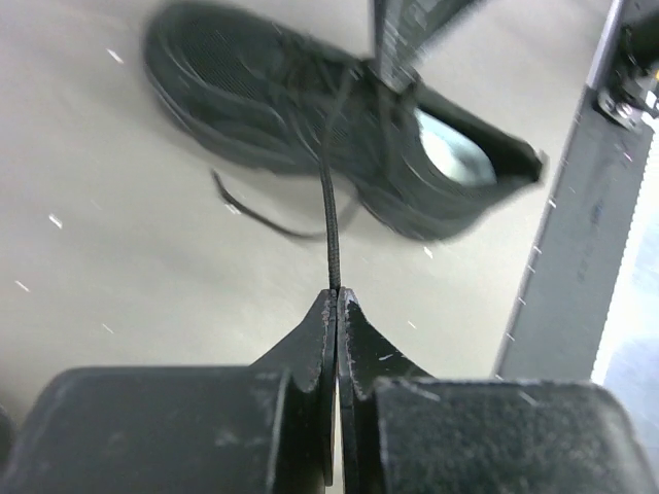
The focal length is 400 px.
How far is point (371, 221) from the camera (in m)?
0.344
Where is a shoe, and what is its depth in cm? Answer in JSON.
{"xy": [257, 90], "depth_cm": 24.2}
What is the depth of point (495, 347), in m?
0.382
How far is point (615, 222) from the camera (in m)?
0.443
